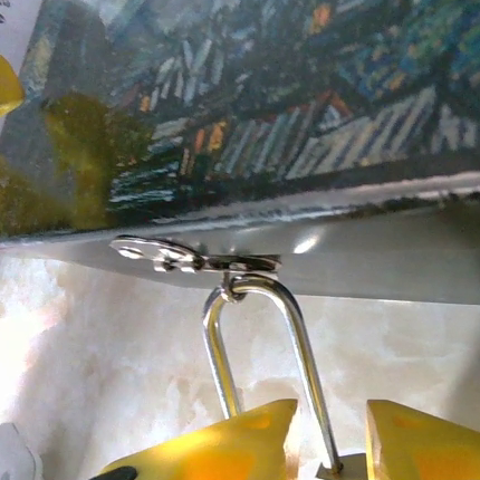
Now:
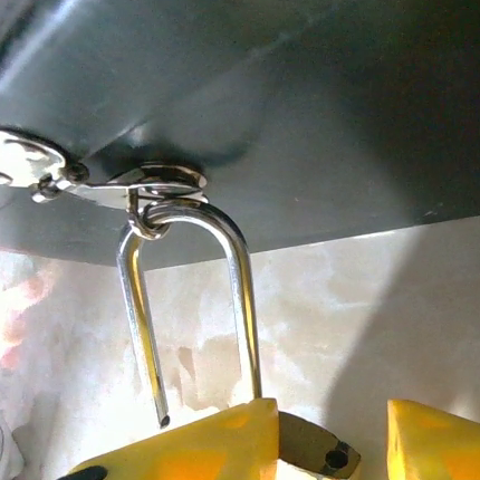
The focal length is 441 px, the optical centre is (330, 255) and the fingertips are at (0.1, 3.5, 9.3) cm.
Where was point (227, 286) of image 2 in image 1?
[281, 333]
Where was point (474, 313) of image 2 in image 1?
out of view
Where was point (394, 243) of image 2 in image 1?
[450, 312]
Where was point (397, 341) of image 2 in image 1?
[452, 393]
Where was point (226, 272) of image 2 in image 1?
[280, 321]
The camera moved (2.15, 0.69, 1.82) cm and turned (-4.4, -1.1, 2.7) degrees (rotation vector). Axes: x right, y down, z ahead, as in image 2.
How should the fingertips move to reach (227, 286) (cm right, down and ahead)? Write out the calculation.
In image 1: (281, 333)
Lens distortion: small
Corrected for the turn = (281, 333) rotated by (4.4, 1.1, -2.7) degrees = (293, 300)
Shift in x = 293 - 227 = 66 px
Pixels from centre = 293 - 330 = -37 px
Depth = (focal length · move right - pixels from centre · move ahead) / shift = (441 · 2.15 - (-37) · 1.82) / 66 = (948.15 - (-67.34)) / 66 = 1015.49 / 66 = 15.4 cm
Right of the camera = (x - centre x) · depth / focal length = (227 - 330) · 15.4 / 441 = -3.6 cm
Down from the camera = (y - centre y) · depth / focal length = (286 - 255) · 15.4 / 441 = 1.1 cm
Offset = (right, down, depth) - fingertips = (-3.6, 1.1, 15.4) - (0.1, 3.5, 9.3) = (-3.7, -2.4, 6.1) cm
Would the fingertips close on that exact spot? no
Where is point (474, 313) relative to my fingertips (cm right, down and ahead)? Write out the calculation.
In image 1: out of view, so can't triangulate
Depth ≈ 9.4 cm
Right of the camera = (x - centre x) · depth / focal length = (474 - 330) · 9.4 / 441 = 3.1 cm
Down from the camera = (y - centre y) · depth / focal length = (313 - 255) · 9.4 / 441 = 1.2 cm
Offset = (right, down, depth) - fingertips = (3.1, 1.2, 9.4) - (0.1, 3.5, 9.3) = (3.0, -2.3, 0.1) cm
Would the fingertips close on that exact spot? no
